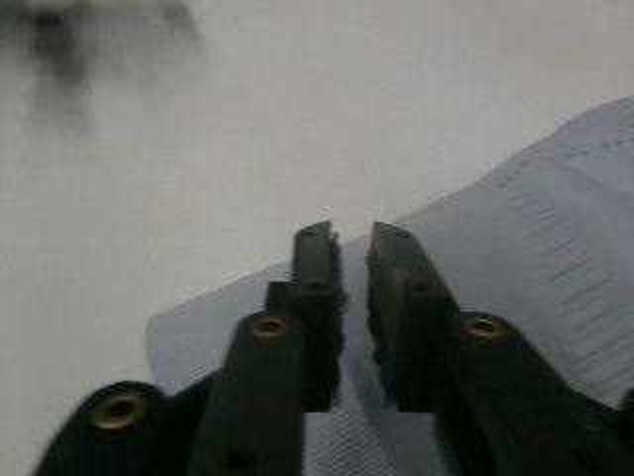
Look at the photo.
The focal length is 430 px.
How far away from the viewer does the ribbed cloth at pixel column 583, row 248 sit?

~120 millimetres.

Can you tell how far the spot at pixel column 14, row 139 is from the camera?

~267 millimetres.

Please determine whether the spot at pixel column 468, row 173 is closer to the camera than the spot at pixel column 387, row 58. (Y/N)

Y.

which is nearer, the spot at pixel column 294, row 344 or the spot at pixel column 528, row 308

The spot at pixel column 294, row 344.

